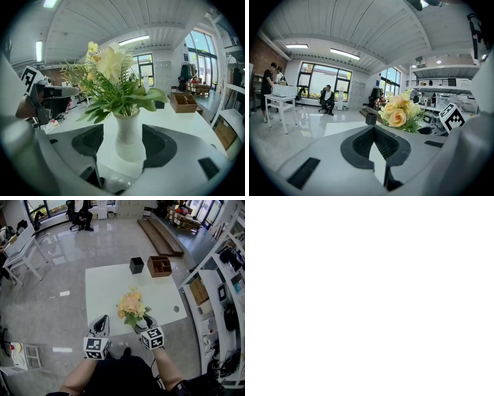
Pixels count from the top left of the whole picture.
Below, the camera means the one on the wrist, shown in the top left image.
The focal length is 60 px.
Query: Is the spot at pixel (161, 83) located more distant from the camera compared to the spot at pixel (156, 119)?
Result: Yes.
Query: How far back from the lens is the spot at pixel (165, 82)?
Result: 2.52 metres.
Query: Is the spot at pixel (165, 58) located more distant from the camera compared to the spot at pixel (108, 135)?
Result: Yes.
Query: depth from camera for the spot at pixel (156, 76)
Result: 2.64 metres.
